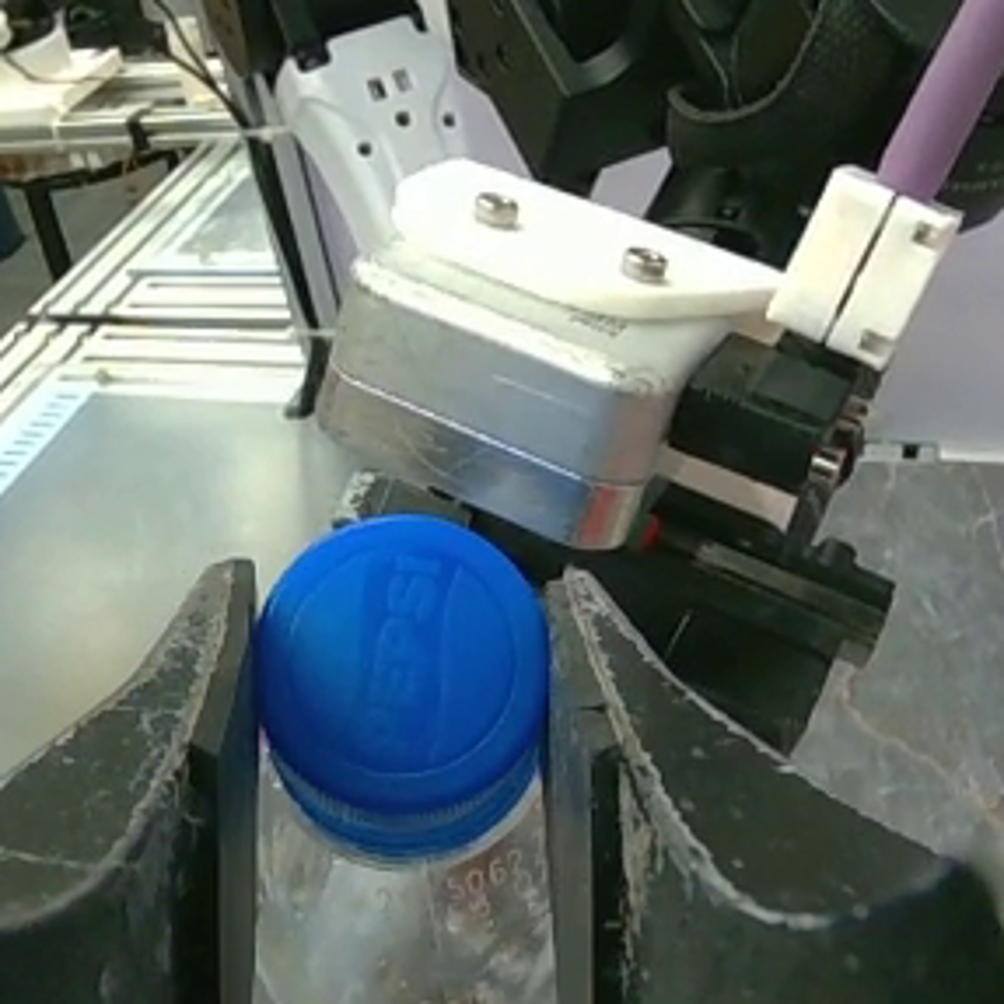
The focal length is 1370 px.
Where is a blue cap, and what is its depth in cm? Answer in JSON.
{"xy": [400, 638], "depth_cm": 13.1}
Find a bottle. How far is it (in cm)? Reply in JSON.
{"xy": [407, 963], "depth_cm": 15.4}
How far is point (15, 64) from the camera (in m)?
1.386
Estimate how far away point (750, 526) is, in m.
0.187
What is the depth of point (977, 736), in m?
0.583
